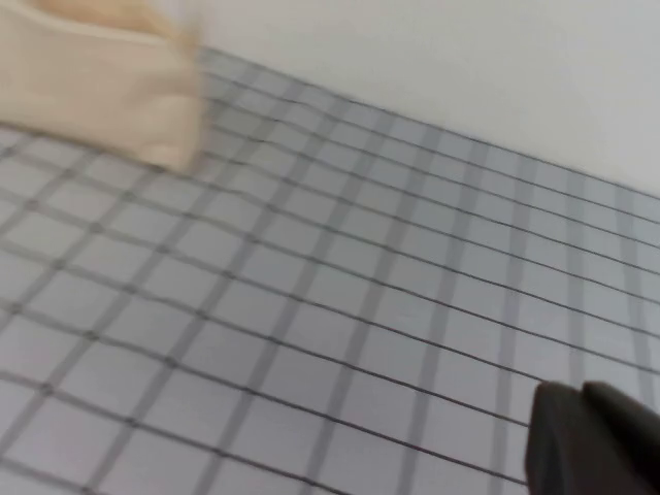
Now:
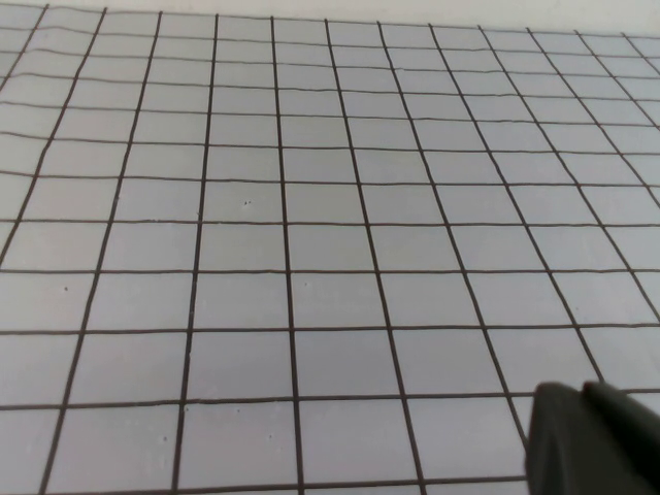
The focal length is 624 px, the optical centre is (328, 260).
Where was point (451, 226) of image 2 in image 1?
hidden
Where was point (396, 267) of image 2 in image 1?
hidden
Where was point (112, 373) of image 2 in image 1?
[278, 437]
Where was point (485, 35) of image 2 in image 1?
out of view
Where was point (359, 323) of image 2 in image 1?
[493, 471]
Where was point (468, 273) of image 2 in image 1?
hidden
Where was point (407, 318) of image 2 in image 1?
hidden
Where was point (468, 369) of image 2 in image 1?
out of view
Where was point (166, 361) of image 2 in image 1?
[322, 443]
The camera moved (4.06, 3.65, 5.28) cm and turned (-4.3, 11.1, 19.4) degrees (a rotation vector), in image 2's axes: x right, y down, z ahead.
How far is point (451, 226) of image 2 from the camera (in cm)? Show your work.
Match in image 1: hidden, so can't triangulate
Estimated depth ≈ 44.0 cm
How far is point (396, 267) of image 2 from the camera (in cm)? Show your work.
Match in image 1: hidden, so can't triangulate
Estimated depth ≈ 40.3 cm
